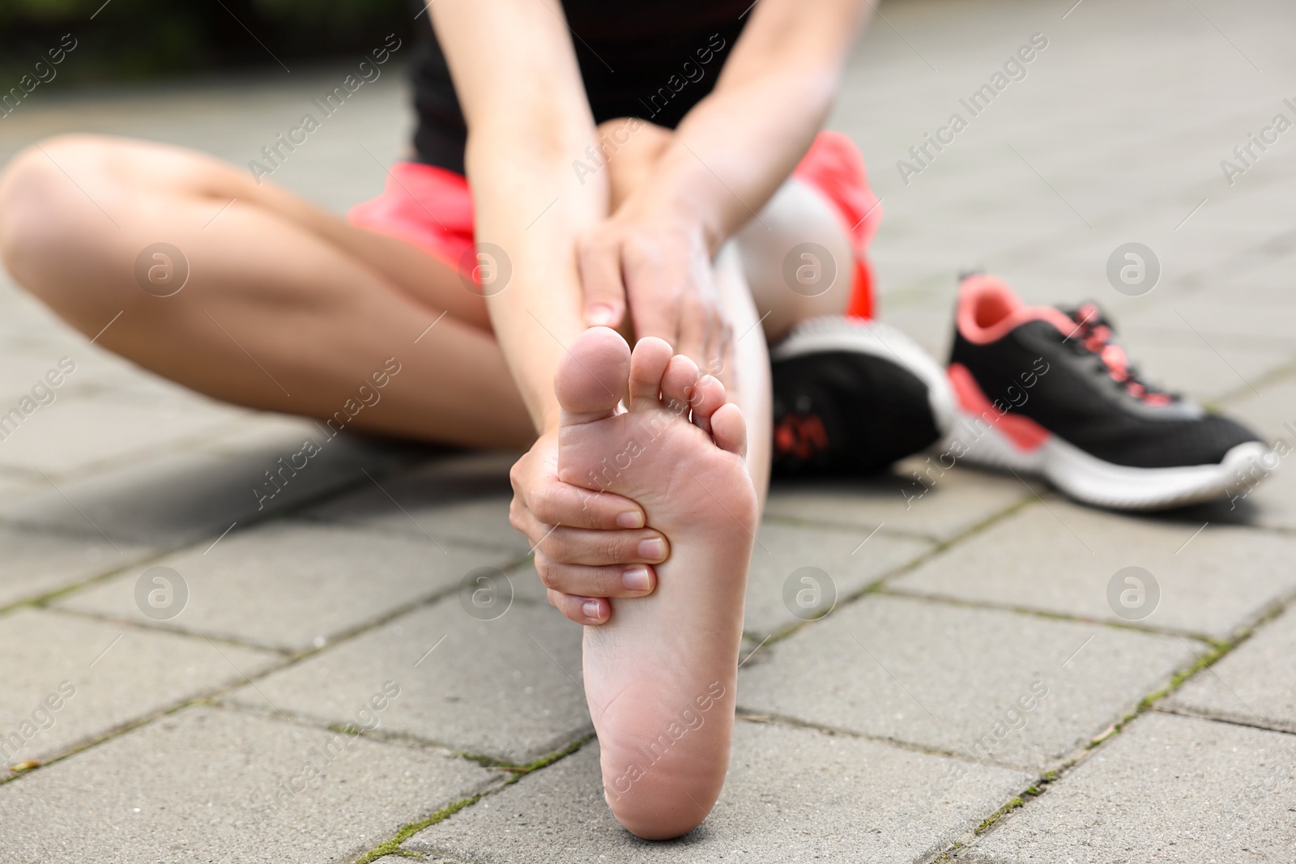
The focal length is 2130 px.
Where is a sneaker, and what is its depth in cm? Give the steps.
Pixel: (1079, 408)
Endpoints: (954, 338), (1229, 488)
Span in pixels = sqrt((1229 - 954)**2 + (488 - 338)**2) = 313 px
Physical span ~ 21.4 cm
Distance from the camera = focal length * physical span / span in pixels = 2130 * 21.4 / 313 = 145.6 cm
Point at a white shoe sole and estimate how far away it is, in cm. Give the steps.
Pixel: (1101, 473)
Endpoints: (940, 444), (1241, 486)
Span in pixels = sqrt((1241 - 940)**2 + (486 - 444)**2) = 304 px
Physical span ~ 20.2 cm
Distance from the camera = focal length * physical span / span in pixels = 2130 * 20.2 / 304 = 141.5 cm
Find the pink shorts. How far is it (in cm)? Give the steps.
Pixel: (449, 210)
Endpoints: (347, 214), (876, 206)
Span in pixels = sqrt((876 - 347)**2 + (214 - 206)**2) = 529 px
Physical span ~ 38.4 cm
Distance from the camera = focal length * physical span / span in pixels = 2130 * 38.4 / 529 = 154.6 cm
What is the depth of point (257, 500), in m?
1.514
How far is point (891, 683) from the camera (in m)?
1.177
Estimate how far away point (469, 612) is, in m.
1.293
